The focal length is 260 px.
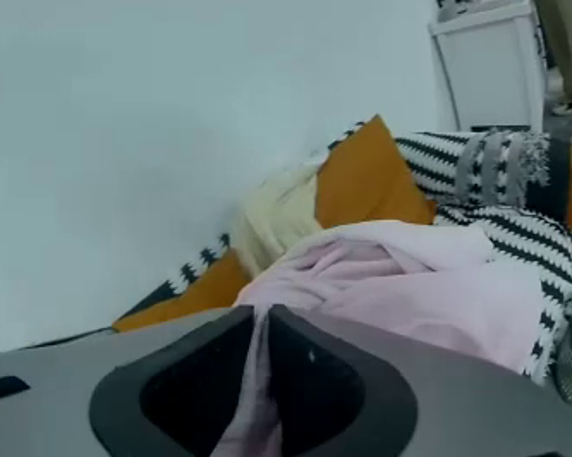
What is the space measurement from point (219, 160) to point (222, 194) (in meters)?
0.093

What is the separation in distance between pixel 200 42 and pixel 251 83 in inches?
6.99

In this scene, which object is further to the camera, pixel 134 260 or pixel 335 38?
pixel 335 38

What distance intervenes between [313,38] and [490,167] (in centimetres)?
64.2

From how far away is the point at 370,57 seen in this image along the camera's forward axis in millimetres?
839

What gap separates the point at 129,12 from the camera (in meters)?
0.409

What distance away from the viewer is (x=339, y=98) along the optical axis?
2.640 feet

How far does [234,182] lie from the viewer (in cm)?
68.4

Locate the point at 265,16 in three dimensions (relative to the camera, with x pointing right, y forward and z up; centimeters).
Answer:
(-4.7, 58.9, 60.3)

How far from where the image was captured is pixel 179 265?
0.658 m

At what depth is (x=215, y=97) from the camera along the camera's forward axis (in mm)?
589

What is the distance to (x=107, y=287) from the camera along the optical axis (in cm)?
56.7

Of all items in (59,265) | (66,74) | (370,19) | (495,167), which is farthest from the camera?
(370,19)

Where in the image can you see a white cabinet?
(495, 71)

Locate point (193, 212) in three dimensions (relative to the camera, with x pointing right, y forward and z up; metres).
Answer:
(-0.239, 0.643, 0.038)

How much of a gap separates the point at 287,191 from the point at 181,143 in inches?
11.36

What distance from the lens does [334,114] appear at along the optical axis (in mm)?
808

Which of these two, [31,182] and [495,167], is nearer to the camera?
[31,182]
